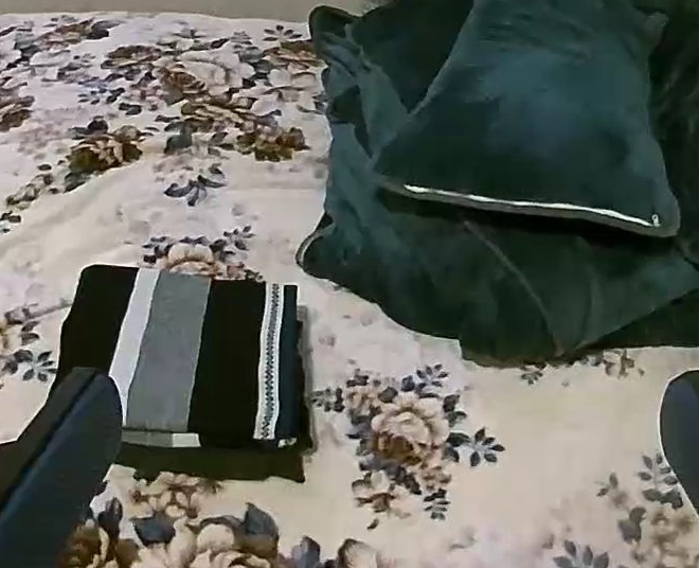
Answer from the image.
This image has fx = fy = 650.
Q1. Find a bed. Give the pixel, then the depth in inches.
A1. (501, 528), 24.8 in

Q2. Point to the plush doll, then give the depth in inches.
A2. I can't find the plush doll in this picture.

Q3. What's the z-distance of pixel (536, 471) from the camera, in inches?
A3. Estimated at 26.7 in.

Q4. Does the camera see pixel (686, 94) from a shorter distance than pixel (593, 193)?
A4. no

